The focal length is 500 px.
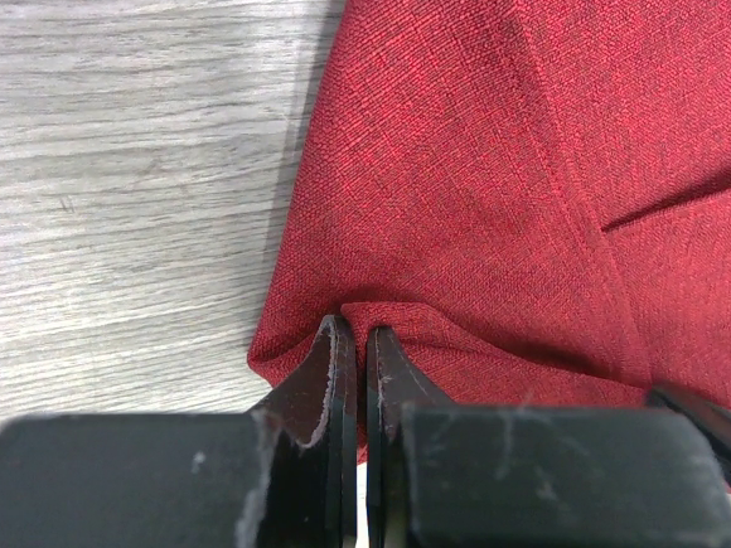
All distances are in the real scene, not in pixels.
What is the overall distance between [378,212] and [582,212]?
0.075 meters

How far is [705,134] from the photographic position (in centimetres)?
17.6

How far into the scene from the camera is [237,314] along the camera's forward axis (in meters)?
0.147

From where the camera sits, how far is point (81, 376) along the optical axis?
13.8cm

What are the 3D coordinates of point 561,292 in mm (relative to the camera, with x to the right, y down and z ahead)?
(70, 7, 175)

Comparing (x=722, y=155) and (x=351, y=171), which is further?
(x=722, y=155)

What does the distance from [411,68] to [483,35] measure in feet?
0.075

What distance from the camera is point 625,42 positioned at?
0.154 m

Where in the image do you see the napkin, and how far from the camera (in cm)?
(495, 155), 15.1 cm

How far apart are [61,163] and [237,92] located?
4.6cm

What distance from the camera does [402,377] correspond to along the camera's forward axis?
9.6cm

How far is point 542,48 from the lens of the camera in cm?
14.5

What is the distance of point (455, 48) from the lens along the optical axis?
13.6cm

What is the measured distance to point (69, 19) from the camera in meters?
0.109

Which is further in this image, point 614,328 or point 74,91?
point 614,328

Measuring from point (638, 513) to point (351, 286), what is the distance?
0.124m

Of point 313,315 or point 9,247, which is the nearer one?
point 9,247

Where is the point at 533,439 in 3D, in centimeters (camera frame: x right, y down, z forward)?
(1.1, 1.1, 3.3)
